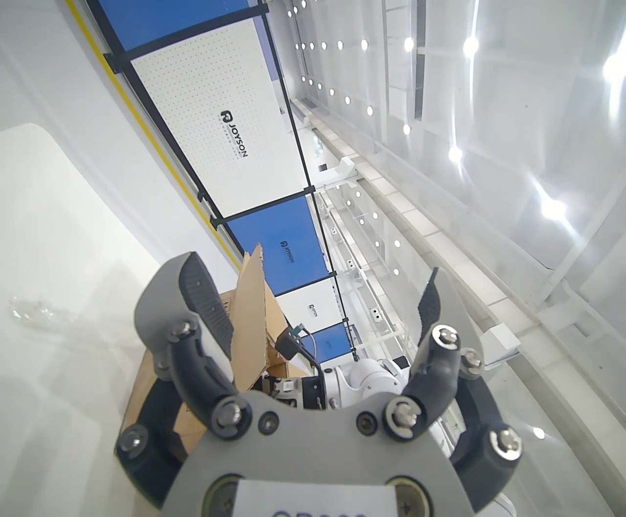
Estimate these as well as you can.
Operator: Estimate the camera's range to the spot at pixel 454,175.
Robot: 771.6 cm
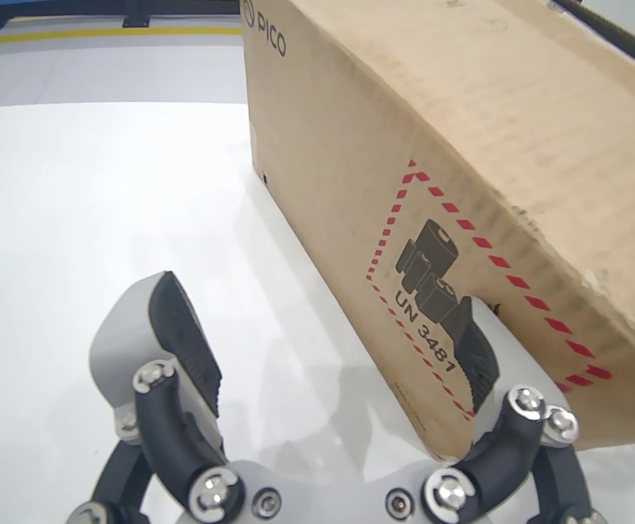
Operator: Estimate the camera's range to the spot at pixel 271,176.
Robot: 27.6 cm
